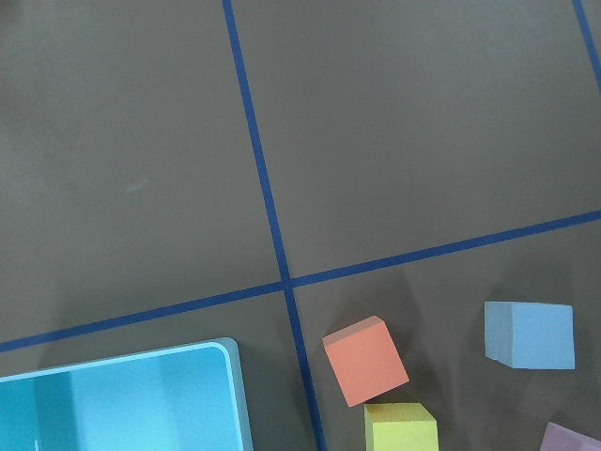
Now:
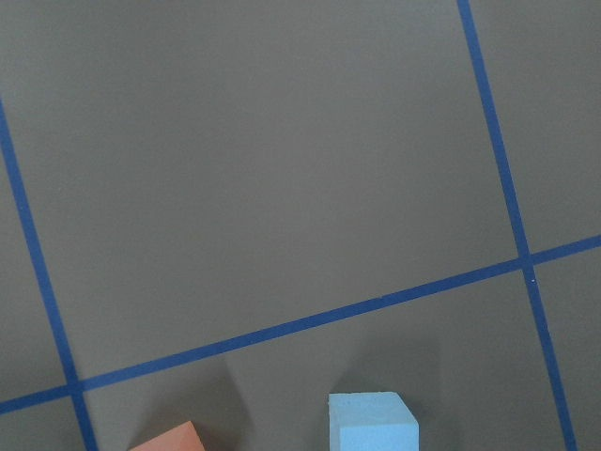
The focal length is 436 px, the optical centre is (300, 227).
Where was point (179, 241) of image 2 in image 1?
[370, 177]
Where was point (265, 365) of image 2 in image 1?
[433, 275]
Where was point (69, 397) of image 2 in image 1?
[282, 291]
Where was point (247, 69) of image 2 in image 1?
[423, 57]
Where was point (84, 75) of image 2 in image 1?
[306, 57]
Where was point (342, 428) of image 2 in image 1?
[513, 305]
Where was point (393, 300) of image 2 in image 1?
[534, 230]
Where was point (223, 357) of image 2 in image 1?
[401, 267]
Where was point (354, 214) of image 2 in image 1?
[502, 163]
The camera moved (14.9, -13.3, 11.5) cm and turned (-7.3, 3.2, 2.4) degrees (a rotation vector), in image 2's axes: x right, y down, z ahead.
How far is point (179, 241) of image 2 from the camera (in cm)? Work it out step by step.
In image 1: (370, 177)
Lens distortion: small
With the camera's turn undone = (370, 177) rotated by (7.3, -3.2, -2.4) degrees = (343, 118)
Disparity in x = 343 − 179 = 164 px
Pixels from centre = 343 − 300 = 43 px
Depth = (focal length × move right − pixels from centre × move ahead) / disparity = (436 × 14.9 − 43 × 11.5) / 164 = (6496.4 − 494.5) / 164 = 6001.9 / 164 = 36.6 cm
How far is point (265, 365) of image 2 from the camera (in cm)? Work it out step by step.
In image 1: (433, 275)
Lens distortion: small
With the camera's turn undone = (433, 275) rotated by (7.3, -3.2, -2.4) degrees = (407, 214)
Disparity in y = 214 − 365 = -151 px
Pixels from centre = 214 − 227 = -13 px
Depth = (focal length × move down − pixels from centre × move ahead) / disparity = (436 × (-13.3) − (-13) × 11.5) / (-151) = (-5798.8 − (-149.5)) / (-151) = -5649.3 / (-151) = 37.4 cm
